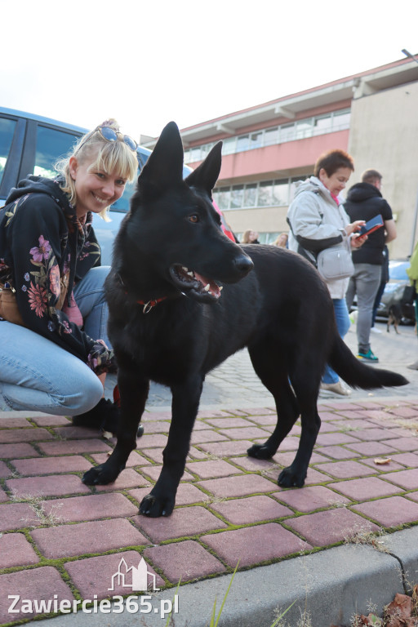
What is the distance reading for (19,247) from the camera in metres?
2.72

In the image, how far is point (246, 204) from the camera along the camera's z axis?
34.7m

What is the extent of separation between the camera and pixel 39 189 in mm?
2830

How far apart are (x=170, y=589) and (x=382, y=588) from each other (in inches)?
32.4

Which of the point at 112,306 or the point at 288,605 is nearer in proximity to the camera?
the point at 288,605

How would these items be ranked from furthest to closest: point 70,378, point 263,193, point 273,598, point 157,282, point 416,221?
point 263,193 > point 416,221 > point 70,378 > point 157,282 > point 273,598

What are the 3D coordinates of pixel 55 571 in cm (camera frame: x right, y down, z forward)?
(-48, 80, 165)

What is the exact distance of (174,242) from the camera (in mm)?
2150

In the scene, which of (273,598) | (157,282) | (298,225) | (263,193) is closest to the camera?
(273,598)

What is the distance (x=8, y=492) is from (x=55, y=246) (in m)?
1.25

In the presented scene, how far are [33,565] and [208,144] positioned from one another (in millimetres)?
37451

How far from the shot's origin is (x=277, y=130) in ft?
107

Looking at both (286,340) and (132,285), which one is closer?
(132,285)

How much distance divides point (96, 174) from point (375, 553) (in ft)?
7.21

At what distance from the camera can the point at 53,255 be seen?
2.78 m

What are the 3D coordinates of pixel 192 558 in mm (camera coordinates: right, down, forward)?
(-57, 837, 1830)

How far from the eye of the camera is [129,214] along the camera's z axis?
7.49 feet

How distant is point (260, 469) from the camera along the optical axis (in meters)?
2.86

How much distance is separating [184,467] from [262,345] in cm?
109

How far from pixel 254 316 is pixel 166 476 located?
3.23 ft

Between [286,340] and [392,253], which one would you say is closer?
[286,340]

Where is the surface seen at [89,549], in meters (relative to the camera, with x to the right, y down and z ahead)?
(-0.41, 0.80, 1.82)

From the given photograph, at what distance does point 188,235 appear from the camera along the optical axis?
2.15 meters
